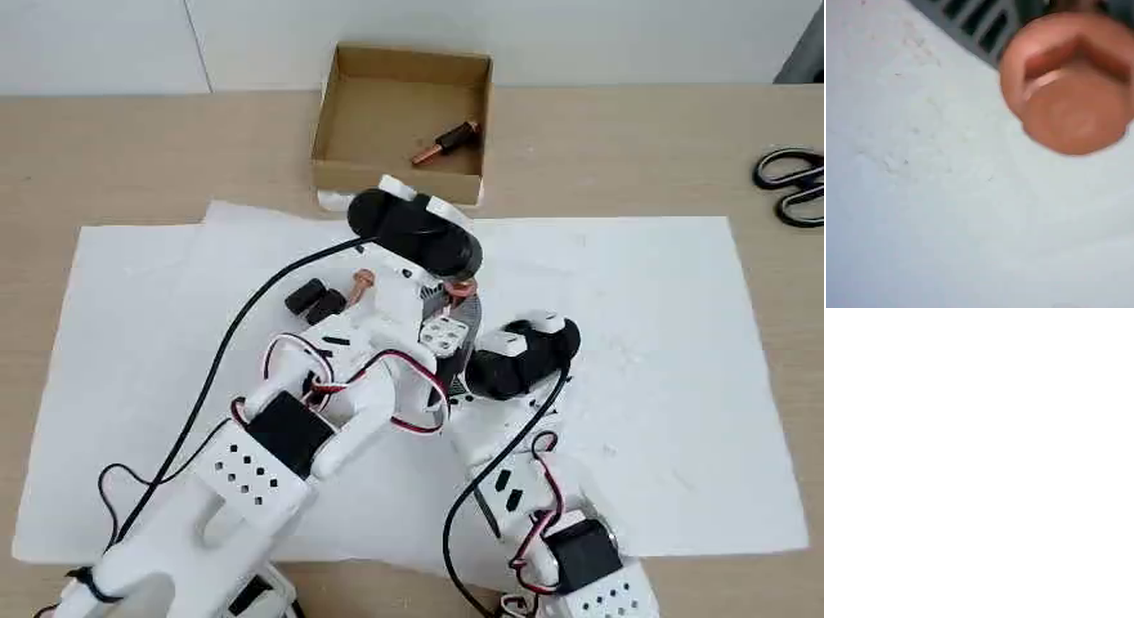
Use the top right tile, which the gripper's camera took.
Question: How far does the spot at column 1101, row 166 lie from the point of view of this shot? Tell me briefly.
Answer: Maybe 12 inches.

Question: I want the one farther from the camera, the spot at column 1043, row 54 or the spot at column 1037, row 192. Tell me briefly.
Answer: Probably the spot at column 1037, row 192.

Question: Looking at this photo, what's the depth of the spot at column 1083, row 228? Tell me briefly.
Answer: The spot at column 1083, row 228 sits about 11 inches away.

Question: How far is it from the spot at column 994, row 140 over to the spot at column 1043, row 54? Tell me briefly.
Answer: Best guess: 9 inches.

Question: Find the distance between the spot at column 1083, row 228 and the spot at column 1037, row 192. Tell me briefly.
Answer: Straight line: 2 inches.

Question: Compute the depth of the spot at column 924, row 80 in camera coordinates. Tell me briefly.
Answer: It's 12 inches away.

